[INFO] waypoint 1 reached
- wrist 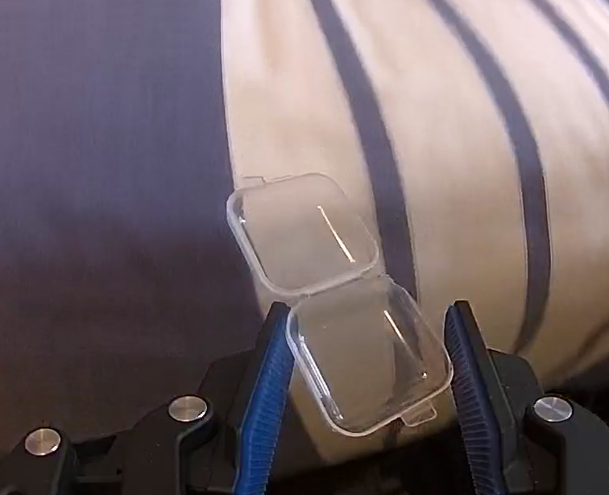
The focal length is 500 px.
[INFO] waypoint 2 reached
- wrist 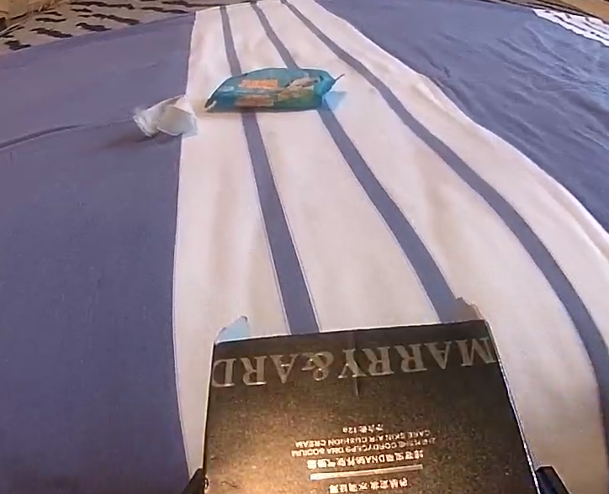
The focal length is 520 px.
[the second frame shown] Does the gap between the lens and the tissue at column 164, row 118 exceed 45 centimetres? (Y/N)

N.

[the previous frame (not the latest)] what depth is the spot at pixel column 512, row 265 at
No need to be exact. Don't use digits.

Seventeen centimetres.

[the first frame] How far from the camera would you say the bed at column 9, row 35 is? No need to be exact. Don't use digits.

Twenty-one centimetres.

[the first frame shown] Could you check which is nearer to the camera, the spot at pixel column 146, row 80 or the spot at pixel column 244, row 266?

The spot at pixel column 244, row 266.

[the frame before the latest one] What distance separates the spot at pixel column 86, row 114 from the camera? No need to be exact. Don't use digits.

Seventeen centimetres.

